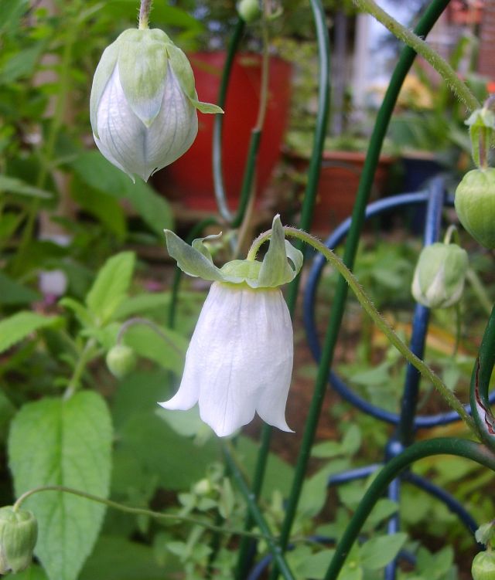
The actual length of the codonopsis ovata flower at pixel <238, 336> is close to 0.040 meters.
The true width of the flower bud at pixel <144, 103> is 0.024 meters.
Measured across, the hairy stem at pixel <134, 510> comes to 0.001 meters.
